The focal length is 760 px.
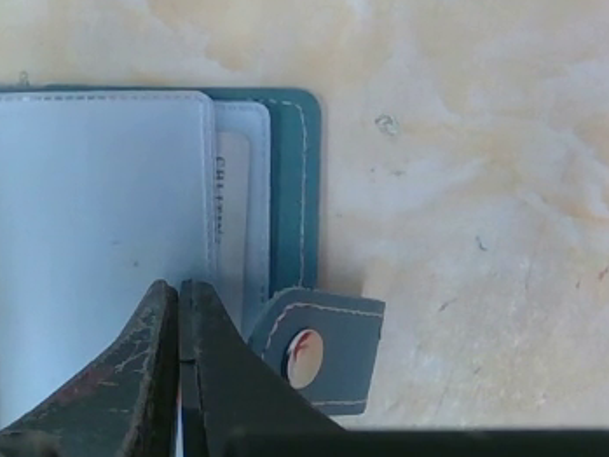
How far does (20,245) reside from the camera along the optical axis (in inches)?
5.72

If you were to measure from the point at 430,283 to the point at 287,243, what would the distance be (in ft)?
0.100

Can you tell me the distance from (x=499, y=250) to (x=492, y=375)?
0.085ft

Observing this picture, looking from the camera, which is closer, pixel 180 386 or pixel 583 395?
pixel 180 386

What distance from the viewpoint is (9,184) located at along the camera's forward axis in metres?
0.144

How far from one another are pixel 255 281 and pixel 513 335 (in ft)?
0.177

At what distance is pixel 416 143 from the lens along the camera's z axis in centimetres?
15.9

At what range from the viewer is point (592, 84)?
159 mm

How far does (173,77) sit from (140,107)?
0.045 ft

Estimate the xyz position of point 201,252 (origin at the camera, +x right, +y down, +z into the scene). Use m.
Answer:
(-0.021, 0.005, 0.151)

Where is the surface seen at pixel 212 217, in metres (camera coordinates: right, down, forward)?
(-0.019, -0.002, 0.151)

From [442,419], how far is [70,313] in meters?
0.079

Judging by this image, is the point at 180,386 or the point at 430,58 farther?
the point at 430,58

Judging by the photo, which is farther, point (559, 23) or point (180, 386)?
point (559, 23)

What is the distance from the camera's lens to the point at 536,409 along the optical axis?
0.535 ft

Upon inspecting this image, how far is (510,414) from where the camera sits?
0.163 metres

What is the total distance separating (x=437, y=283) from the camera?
6.33 inches

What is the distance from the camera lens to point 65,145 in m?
0.145

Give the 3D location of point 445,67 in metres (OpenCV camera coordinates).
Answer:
(0.028, -0.033, 0.158)

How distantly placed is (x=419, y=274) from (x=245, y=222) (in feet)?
0.123

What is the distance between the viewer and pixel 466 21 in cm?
15.8
